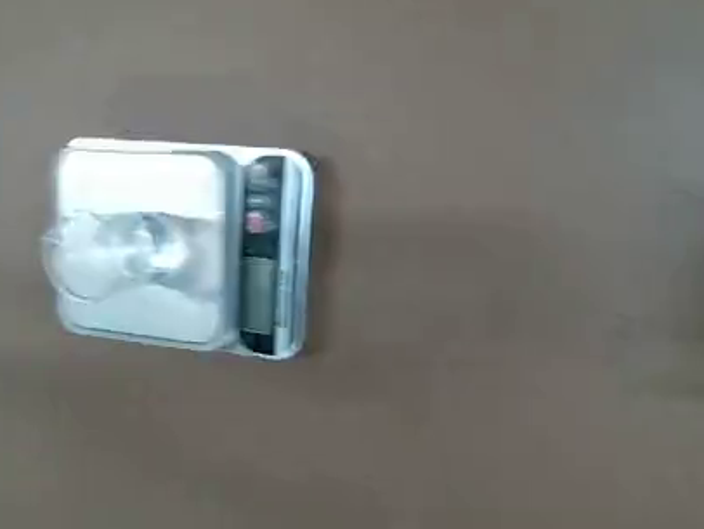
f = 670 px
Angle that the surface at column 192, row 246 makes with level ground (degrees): 3°
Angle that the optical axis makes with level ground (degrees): 70°
